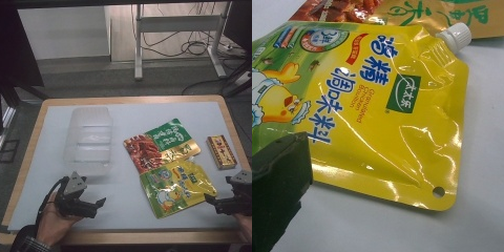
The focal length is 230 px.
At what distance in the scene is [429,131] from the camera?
145 millimetres

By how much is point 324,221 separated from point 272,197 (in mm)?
78

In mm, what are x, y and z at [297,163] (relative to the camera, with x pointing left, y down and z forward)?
(27, 13, 80)

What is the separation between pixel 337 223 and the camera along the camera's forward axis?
5.29 inches

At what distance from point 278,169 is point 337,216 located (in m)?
0.078

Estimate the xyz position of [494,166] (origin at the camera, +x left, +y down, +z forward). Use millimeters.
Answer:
(-73, 25, 135)

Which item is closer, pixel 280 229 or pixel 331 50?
pixel 280 229

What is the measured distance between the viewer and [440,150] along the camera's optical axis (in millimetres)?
137

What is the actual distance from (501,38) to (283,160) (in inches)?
8.13

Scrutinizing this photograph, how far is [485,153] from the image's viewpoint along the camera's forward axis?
5.54 inches

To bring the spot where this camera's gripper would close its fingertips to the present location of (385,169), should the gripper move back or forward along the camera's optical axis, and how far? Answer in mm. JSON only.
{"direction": "forward", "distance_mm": 27}

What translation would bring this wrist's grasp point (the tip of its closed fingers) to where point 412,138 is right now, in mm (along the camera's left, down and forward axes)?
(-1, 1, 33)

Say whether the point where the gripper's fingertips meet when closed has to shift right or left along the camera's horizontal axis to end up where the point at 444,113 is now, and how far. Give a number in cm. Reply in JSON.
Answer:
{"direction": "right", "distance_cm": 2.4}

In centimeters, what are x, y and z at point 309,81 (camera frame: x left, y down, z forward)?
(4.9, -3.2, 17.2)

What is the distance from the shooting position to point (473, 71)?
0.179 m

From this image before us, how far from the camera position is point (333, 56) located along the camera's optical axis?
181mm

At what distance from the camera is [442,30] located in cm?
20.8

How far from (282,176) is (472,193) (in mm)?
105

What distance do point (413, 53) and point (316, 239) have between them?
0.142m

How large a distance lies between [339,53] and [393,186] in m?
0.111

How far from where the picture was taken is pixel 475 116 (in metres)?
0.156

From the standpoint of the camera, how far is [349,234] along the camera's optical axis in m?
0.130

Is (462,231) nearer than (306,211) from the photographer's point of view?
Yes

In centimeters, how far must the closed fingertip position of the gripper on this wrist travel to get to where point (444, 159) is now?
3.3

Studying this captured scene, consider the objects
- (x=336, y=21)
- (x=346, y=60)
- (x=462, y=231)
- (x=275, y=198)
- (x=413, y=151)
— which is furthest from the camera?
(x=336, y=21)

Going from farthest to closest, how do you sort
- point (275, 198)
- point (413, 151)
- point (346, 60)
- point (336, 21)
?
1. point (336, 21)
2. point (346, 60)
3. point (413, 151)
4. point (275, 198)

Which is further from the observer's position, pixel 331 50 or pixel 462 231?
pixel 331 50
